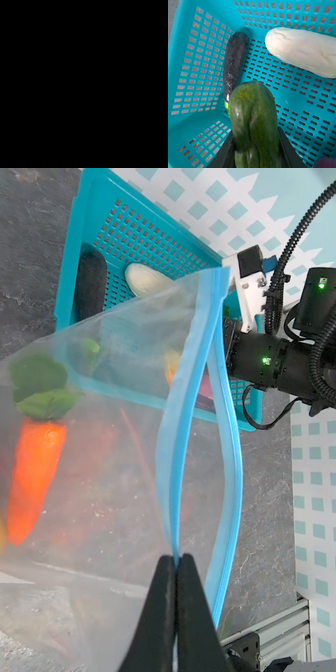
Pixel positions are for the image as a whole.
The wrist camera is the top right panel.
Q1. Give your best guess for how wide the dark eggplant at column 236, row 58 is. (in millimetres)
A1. 36

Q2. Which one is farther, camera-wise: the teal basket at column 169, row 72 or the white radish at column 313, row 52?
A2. teal basket

